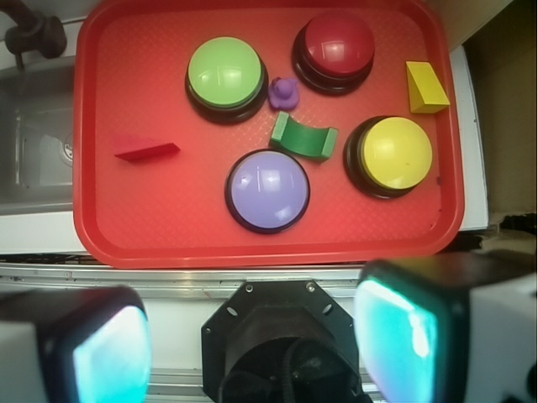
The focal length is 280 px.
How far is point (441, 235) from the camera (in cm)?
29.2
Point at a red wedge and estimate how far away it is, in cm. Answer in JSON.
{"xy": [147, 151], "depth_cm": 27.6}
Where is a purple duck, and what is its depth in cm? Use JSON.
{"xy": [285, 94], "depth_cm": 28.4}
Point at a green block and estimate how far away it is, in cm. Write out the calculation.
Position in the image: (304, 138)
Opposite edges: (274, 128), (334, 148)
Span in the image = √((334 − 274)² + (148 − 128)²) = 63 px
Actual span ≈ 6.5 cm
Distance from the camera = focal length × actual span / span in the image = 280 × 6.5 / 63 = 28.9 cm
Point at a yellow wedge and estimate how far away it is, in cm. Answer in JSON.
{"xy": [424, 86], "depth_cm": 28.9}
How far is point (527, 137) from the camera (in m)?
0.260
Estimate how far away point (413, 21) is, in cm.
31.0
